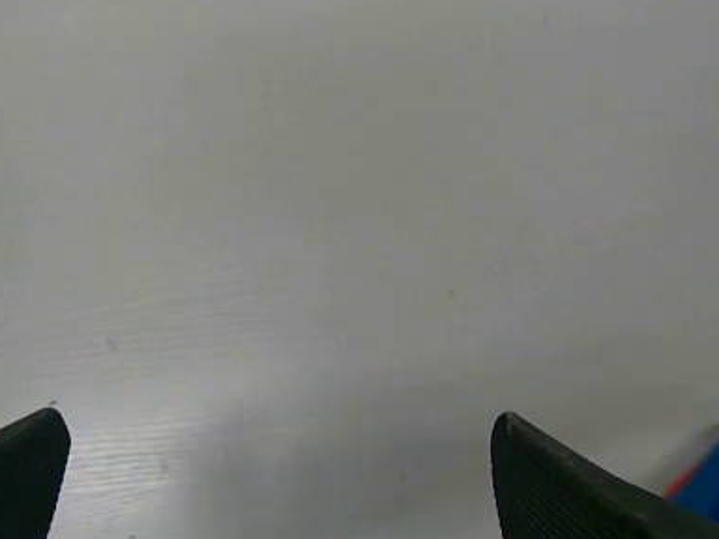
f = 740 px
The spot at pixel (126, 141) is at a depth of 46.6 cm.
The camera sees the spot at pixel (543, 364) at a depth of 47.5 cm.
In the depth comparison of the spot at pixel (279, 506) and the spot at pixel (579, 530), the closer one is the spot at pixel (579, 530).
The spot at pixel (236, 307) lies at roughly 45.2 cm from the camera.
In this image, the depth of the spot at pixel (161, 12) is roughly 49.1 cm.
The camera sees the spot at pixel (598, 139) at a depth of 51.9 cm.
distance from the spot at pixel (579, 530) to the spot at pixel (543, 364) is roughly 38.7 cm
